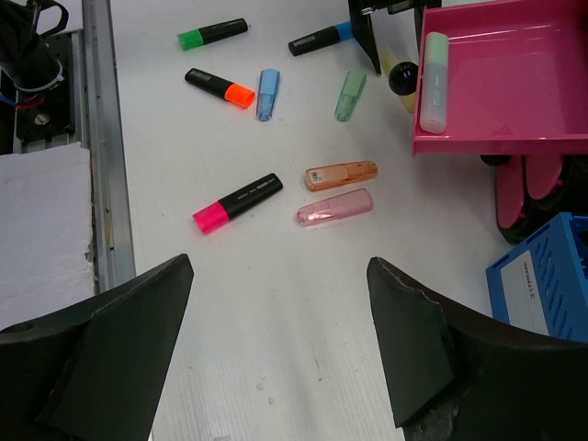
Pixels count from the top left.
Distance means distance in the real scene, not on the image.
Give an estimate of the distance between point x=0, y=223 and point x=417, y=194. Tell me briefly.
They're about 0.478m apart.
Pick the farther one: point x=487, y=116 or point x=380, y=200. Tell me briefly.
The more distant is point x=380, y=200.
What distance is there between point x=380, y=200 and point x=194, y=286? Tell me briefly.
About 0.225m.
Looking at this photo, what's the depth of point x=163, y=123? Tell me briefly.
I'd say 0.470m.
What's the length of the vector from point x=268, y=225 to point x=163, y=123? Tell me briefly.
It's about 0.208m.
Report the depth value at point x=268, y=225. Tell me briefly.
Its depth is about 0.400m.
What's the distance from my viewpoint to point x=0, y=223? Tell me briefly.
Maybe 0.405m.
